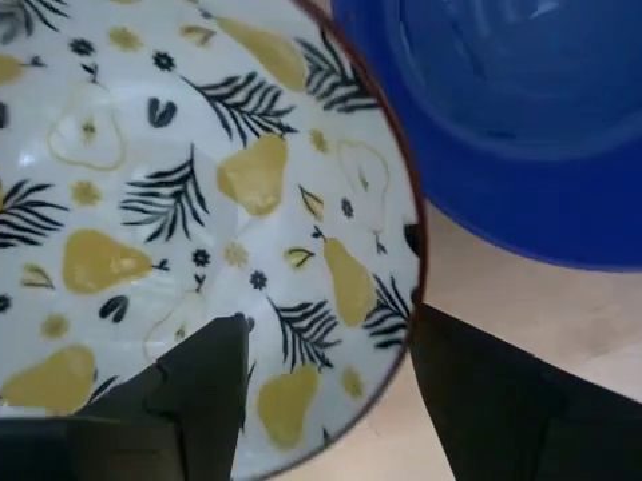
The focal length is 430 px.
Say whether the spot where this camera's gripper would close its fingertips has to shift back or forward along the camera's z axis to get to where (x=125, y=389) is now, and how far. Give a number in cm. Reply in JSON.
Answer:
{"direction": "back", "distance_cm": 4.6}

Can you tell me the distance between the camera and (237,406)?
0.089m

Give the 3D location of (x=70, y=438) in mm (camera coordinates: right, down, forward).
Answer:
(-21, 16, 34)

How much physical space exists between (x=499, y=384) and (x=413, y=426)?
0.095 m

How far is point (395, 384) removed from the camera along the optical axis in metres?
0.147

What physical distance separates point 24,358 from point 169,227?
0.056m

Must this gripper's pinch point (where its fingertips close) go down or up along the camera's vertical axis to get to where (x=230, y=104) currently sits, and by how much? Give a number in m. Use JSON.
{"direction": "up", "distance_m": 0.054}

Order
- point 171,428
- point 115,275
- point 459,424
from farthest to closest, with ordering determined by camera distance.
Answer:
point 115,275, point 459,424, point 171,428

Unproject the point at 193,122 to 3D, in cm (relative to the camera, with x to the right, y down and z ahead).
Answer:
(-3.4, -3.2, 11.3)

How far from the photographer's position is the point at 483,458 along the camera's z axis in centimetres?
7.6

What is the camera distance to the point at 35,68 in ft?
0.344

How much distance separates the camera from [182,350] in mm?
78

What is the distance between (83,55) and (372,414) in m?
0.141

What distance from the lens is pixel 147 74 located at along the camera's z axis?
0.353ft

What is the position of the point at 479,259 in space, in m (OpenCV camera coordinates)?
(0.046, 0.006, 0.130)

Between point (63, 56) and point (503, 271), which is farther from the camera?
point (503, 271)

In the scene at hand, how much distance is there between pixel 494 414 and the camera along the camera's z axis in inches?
2.82

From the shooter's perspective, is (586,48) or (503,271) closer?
(586,48)

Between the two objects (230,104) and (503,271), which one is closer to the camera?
(230,104)

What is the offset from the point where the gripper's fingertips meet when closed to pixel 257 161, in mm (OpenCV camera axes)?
(-18, -41, 4)

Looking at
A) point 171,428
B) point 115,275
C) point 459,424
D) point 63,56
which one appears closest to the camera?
point 171,428

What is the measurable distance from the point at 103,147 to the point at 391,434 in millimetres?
135

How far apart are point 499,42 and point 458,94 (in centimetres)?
1.5

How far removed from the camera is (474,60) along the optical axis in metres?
0.113

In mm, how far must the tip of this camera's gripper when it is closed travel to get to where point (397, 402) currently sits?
60

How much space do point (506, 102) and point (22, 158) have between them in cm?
13.2

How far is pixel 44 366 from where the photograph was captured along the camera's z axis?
0.387 feet
